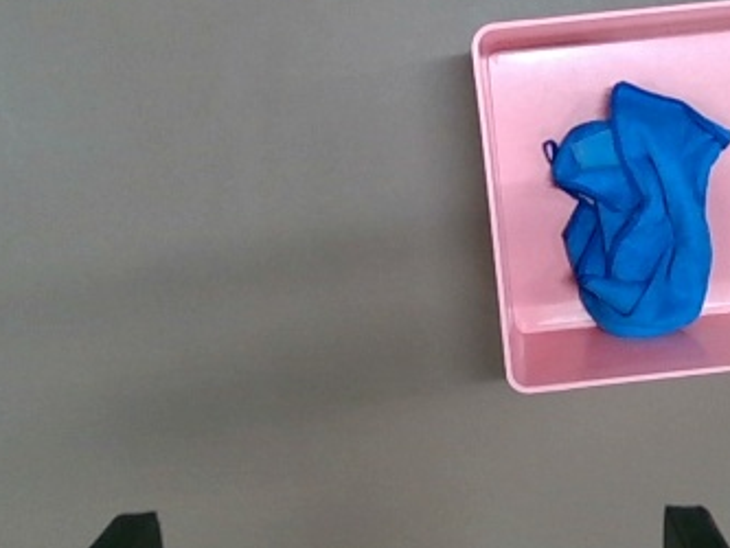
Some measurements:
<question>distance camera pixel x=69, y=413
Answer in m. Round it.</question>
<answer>approximately 0.72m</answer>
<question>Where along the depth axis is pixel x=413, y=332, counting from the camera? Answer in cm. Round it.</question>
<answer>approximately 67cm</answer>
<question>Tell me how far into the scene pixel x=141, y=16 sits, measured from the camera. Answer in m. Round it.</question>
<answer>approximately 0.64m</answer>
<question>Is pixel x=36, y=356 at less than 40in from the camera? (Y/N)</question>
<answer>Y</answer>
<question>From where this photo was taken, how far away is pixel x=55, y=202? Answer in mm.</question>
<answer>approximately 678mm</answer>
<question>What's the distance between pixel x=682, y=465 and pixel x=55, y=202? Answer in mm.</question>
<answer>approximately 531mm</answer>
